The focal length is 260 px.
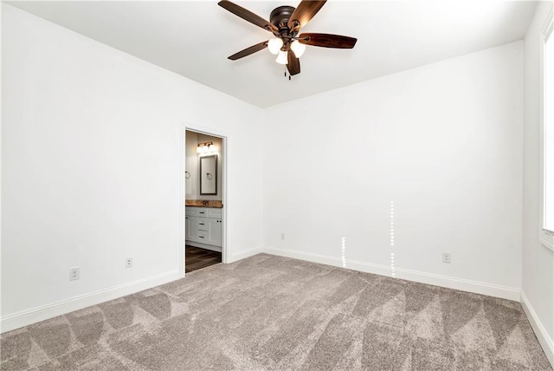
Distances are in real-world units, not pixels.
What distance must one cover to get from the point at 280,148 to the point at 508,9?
10.5 ft

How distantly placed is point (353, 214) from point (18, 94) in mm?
3874

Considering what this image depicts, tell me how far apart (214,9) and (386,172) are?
2743 mm

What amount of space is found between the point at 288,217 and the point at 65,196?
3031 millimetres

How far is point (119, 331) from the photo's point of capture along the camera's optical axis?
2111mm

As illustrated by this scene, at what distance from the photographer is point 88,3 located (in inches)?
84.5

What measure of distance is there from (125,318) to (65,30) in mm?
2790

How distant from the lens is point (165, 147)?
3.29 m

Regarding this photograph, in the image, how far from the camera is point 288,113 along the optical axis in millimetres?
4477

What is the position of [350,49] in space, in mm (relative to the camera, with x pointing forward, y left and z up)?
(2818, -807, 1495)

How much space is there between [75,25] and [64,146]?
1148 millimetres

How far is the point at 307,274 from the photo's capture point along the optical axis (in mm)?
3529

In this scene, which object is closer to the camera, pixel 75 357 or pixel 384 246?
pixel 75 357

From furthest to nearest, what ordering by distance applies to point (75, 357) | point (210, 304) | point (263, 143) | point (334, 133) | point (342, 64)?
point (263, 143) > point (334, 133) > point (342, 64) > point (210, 304) > point (75, 357)

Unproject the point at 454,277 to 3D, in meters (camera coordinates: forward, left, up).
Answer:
(2.98, -2.07, -1.08)

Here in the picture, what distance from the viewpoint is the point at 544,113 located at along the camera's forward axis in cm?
200

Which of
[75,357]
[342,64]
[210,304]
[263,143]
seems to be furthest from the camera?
[263,143]

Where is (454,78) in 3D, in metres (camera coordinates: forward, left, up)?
(3.01, -2.08, 1.26)

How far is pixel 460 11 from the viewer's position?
2211mm

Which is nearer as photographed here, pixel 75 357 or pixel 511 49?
pixel 75 357

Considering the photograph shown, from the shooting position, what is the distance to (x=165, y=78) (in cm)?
330

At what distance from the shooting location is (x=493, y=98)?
110 inches

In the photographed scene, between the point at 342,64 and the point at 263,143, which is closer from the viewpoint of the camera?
the point at 342,64
